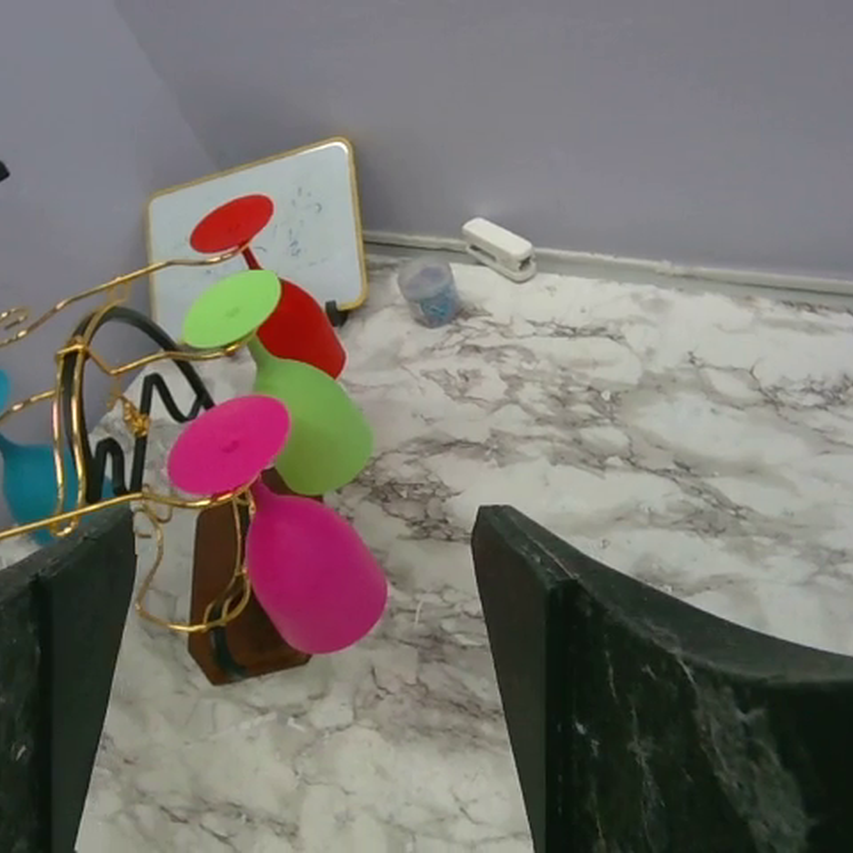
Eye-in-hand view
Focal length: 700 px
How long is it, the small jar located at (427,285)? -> 0.081 m
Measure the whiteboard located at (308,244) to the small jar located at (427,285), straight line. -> 0.173 m
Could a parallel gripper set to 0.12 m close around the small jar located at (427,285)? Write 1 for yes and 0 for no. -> 1
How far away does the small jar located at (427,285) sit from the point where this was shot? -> 0.754 m
